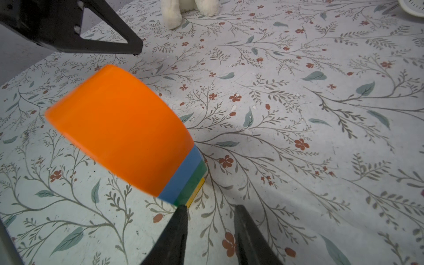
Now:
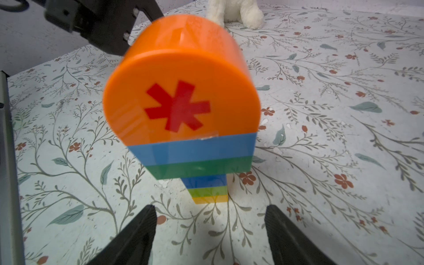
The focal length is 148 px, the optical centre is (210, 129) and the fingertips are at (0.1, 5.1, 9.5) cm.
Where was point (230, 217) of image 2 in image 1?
[217, 198]
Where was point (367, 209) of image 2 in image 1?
[320, 162]
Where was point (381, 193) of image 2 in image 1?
[329, 146]
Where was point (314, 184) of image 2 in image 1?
[279, 153]
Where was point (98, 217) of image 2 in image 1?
[99, 233]
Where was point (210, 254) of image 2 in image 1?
[206, 232]
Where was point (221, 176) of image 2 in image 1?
[204, 166]
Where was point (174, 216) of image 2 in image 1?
[169, 211]
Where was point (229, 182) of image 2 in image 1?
[211, 169]
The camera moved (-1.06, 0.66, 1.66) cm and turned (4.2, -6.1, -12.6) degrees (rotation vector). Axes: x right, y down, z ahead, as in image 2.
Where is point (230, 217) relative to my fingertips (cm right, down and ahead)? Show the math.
In image 1: (217, 198)
Lens distortion: small, but non-square pixels can throw off triangulation
Estimated depth ≈ 13.4 cm
Right of the camera ≈ 1.8 cm
Down from the camera ≈ 7.4 cm
From the fingertips = (right, down, depth) − fingertips = (1.8, 7.4, 13.4) − (0.1, 5.1, 9.5) = (1.7, 2.3, 3.9) cm
Between the fingers? no
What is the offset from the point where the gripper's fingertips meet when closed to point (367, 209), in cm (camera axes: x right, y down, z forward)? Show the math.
In image 1: (320, 162)
Lens distortion: small
With the camera's turn undone = (320, 162) rotated by (-4.2, 6.1, 12.6) degrees = (337, 205)
Shift in x = 337 − 367 = -30 px
Pixels from centre = 337 − 210 = 127 px
Depth = (focal length × move right − pixels from centre × move ahead) ÷ shift = (148 × (-1.06) − 127 × 1.66) ÷ (-30) = (-156.88 − 210.82) ÷ (-30) = -367.7 ÷ (-30) = 12.3 cm
Right of the camera ≈ 13.1 cm
Down from the camera ≈ 6.2 cm
From the fingertips = (right, down, depth) − fingertips = (13.1, 6.2, 12.3) − (0.1, 5.1, 9.5) = (13.0, 1.1, 2.8) cm
Between the fingers? no
